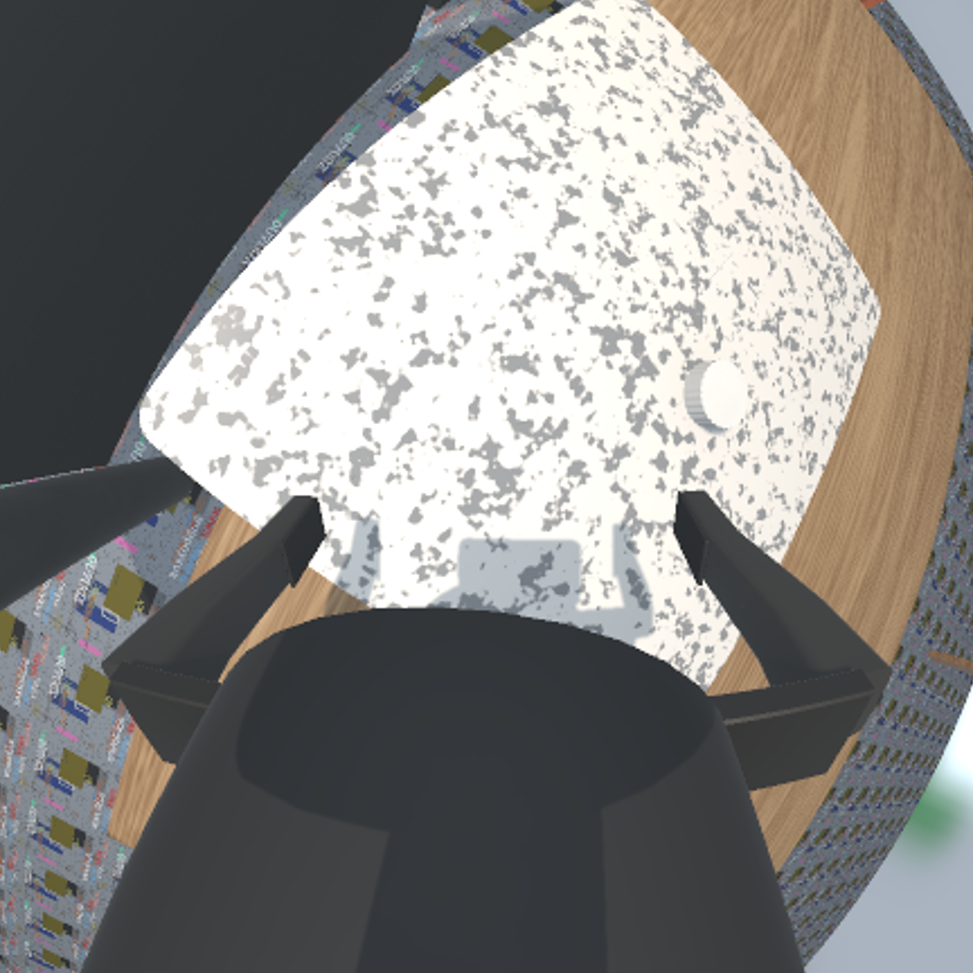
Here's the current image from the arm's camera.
To touch the surface at <674, 616>, the robot must shift its gripper ninety-six millimetres right, one hundred twenty-seven millimetres down and one hundred one millimetres forward.
Laterally, the cap at <715, 395> lies away from the gripper tips by one hundred thirteen millimetres right.
The cap at <715, 395> has a depth from the camera of two hundred seventy-four millimetres.
The distance from the fingertips to the surface at <838, 411> is three hundred twenty-four millimetres.
Along where the gripper points, the separation between its tips and the surface at <611, 514> is one hundred six millimetres.
Relative to the gripper, the surface at <611, 514> is on the right.
